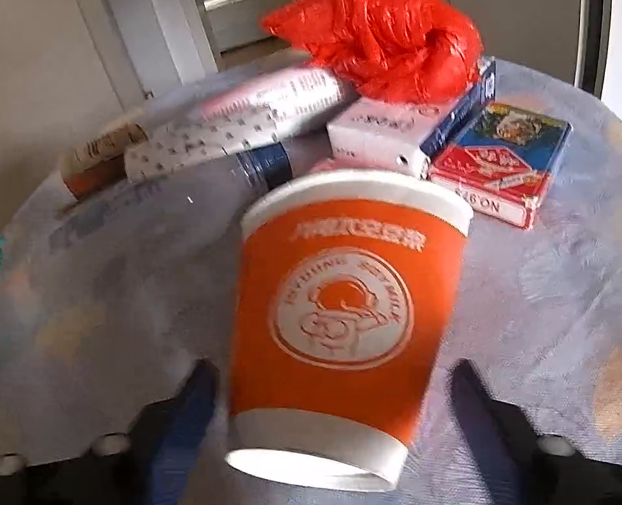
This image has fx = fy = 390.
(1) depth of the spot at (389, 309)
In cm, please. Answer in a sentence.
Solution: Looking through the camera, the spot at (389, 309) is about 11.4cm away.
(2) Please determine whether the spot at (69, 328) is closer to the camera than the spot at (452, 206).
Solution: No.
(3) The spot at (128, 202) closer than 29cm to the lens?
Solution: Yes.
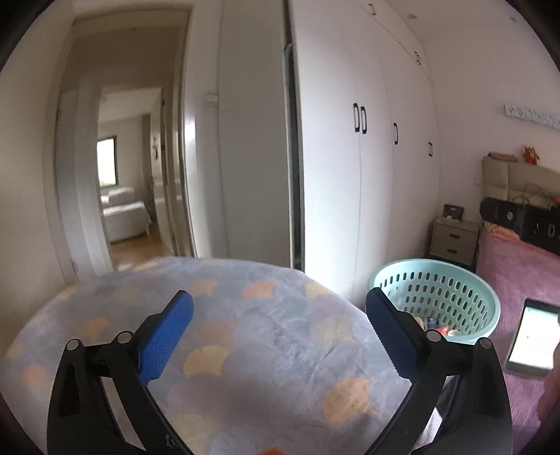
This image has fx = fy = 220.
(4) depth of the spot at (422, 227)
In cm, please. Answer in a sentence.
Solution: Looking through the camera, the spot at (422, 227) is about 158.4cm away.
(5) Please determine whether the spot at (188, 145) is closer to the camera than the spot at (226, 236).
Solution: Yes.
(6) The spot at (358, 339) closer than 30cm to the lens?
Solution: Yes.
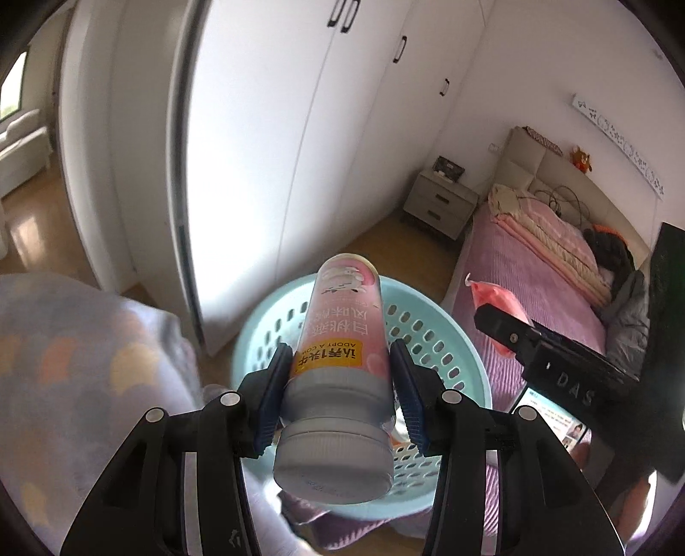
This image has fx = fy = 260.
(7) depth of the spot at (461, 340)
In cm, please. Answer in a sentence.
Solution: Looking through the camera, the spot at (461, 340) is about 29.2cm away.
(8) Please determine whether the spot at (507, 84) is closer to the camera than the spot at (148, 271).
Solution: No.
(9) The spot at (264, 418) closer than 20cm to the lens?
Solution: Yes.
